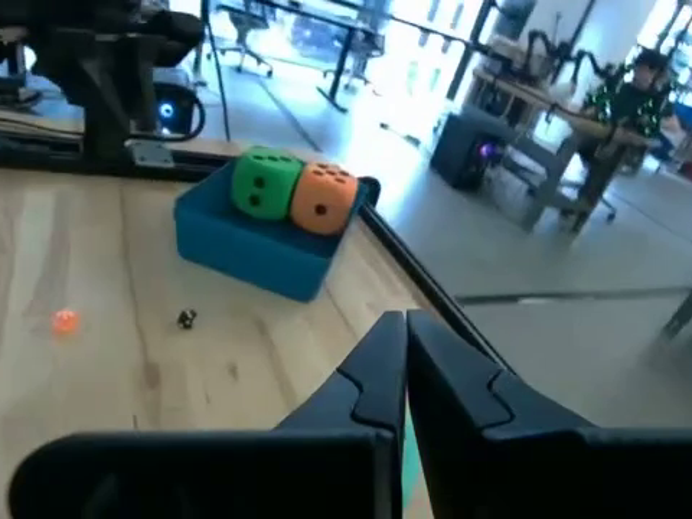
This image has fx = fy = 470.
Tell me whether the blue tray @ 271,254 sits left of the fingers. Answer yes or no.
Yes.
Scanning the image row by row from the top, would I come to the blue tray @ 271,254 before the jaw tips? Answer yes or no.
Yes.
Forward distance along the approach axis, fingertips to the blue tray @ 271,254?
37.1 cm.
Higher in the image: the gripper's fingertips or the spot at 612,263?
The spot at 612,263.
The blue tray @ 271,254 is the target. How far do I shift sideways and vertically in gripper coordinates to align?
Left 11.4 cm; down 11.8 cm.
